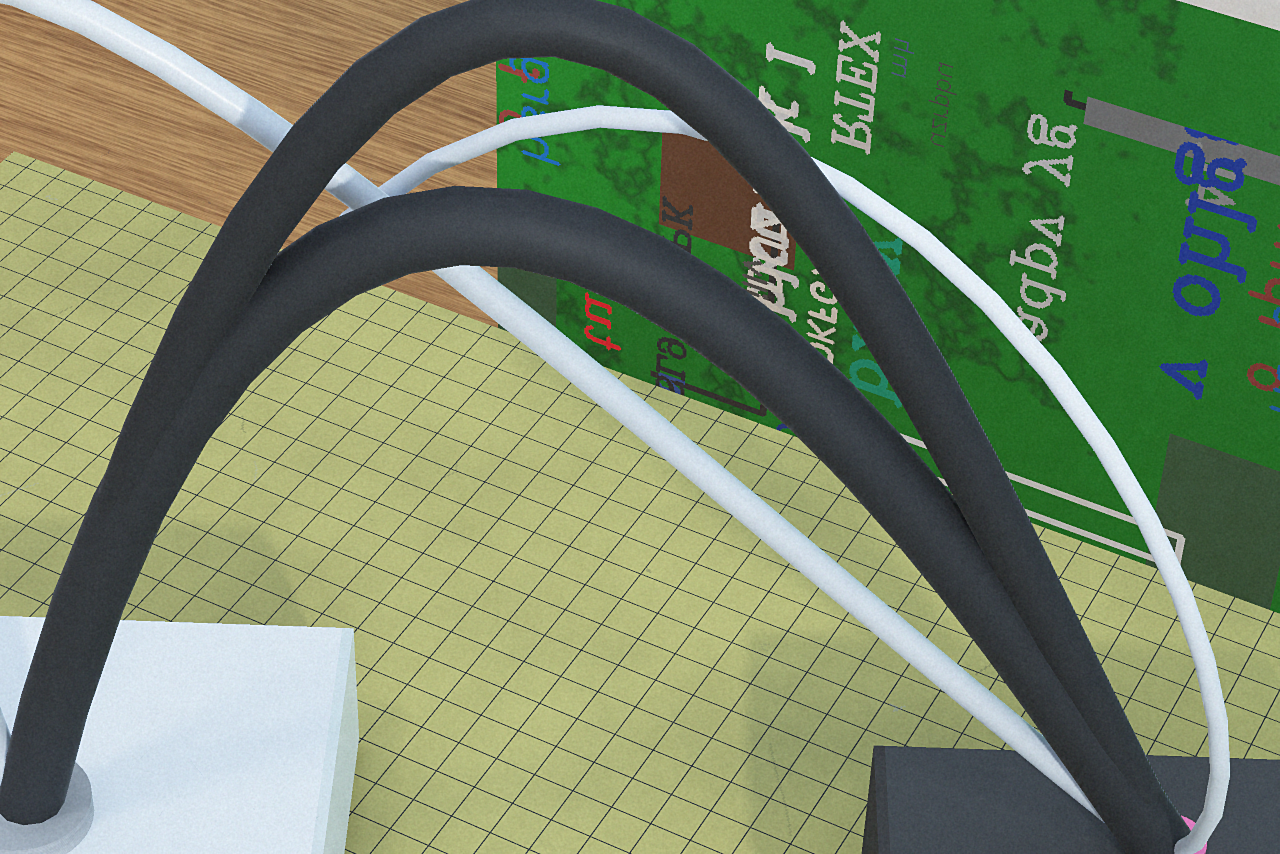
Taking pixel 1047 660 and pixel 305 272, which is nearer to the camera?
pixel 305 272

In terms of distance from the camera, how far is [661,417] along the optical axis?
51.2 centimetres

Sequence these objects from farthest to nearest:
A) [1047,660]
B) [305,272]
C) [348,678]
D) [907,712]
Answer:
[907,712] → [348,678] → [1047,660] → [305,272]

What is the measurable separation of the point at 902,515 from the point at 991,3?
47.9cm

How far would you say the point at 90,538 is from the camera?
512 millimetres

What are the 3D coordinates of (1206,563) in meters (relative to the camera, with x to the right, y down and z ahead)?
(0.196, 0.047, 1.045)

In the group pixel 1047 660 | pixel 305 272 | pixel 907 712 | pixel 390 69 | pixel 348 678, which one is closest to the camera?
pixel 390 69

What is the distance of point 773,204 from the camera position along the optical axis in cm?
45.5

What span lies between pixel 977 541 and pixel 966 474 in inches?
0.76

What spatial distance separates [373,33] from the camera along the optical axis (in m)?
1.991

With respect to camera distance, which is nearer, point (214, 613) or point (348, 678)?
point (348, 678)

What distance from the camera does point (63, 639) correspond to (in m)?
0.528

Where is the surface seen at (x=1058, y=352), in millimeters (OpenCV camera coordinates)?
(142, -25, 1022)

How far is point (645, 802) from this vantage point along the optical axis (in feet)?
2.060

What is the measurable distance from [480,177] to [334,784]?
130.6cm

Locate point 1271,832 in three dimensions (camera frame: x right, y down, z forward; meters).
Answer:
(0.121, 0.078, 0.578)

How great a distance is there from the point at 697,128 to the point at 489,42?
34mm

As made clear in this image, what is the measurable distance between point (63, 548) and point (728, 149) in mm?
282

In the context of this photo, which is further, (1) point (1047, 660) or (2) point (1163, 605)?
(2) point (1163, 605)

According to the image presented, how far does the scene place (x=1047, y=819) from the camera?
0.579 m

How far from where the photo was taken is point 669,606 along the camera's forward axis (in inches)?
26.45

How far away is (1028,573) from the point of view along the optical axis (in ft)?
1.679

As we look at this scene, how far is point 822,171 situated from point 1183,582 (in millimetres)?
92
